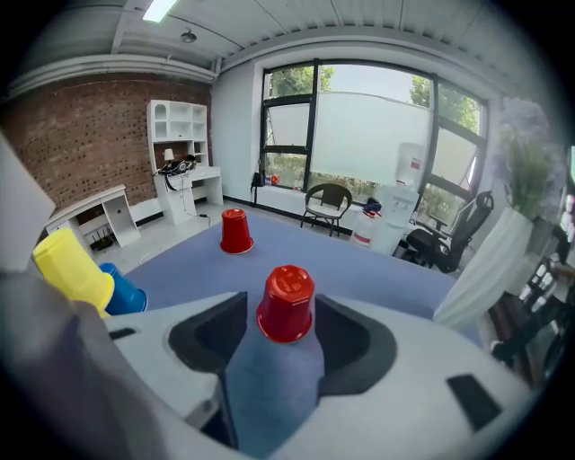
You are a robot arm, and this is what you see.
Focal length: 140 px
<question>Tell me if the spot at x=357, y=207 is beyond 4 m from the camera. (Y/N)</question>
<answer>N</answer>
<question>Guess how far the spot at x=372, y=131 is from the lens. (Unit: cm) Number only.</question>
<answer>140.0</answer>
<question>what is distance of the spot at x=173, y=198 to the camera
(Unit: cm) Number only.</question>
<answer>163.1</answer>
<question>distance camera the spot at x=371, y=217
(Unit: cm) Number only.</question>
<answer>128.4</answer>
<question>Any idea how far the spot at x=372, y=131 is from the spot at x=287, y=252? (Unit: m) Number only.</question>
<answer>2.181</answer>
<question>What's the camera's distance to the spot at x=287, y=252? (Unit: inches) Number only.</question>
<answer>11.4</answer>
